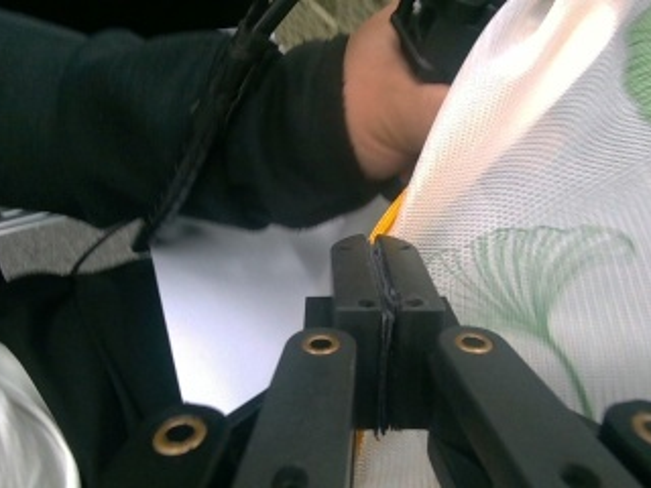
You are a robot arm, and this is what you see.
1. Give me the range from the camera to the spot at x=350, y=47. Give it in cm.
~17.3 cm
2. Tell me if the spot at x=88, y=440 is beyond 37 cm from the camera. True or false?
False
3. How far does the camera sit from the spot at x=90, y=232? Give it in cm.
~116.6 cm
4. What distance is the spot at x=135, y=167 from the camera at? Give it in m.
~0.235 m
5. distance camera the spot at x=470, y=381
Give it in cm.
~6.2 cm
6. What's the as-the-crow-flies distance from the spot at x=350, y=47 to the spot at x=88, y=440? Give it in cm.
~26.2 cm
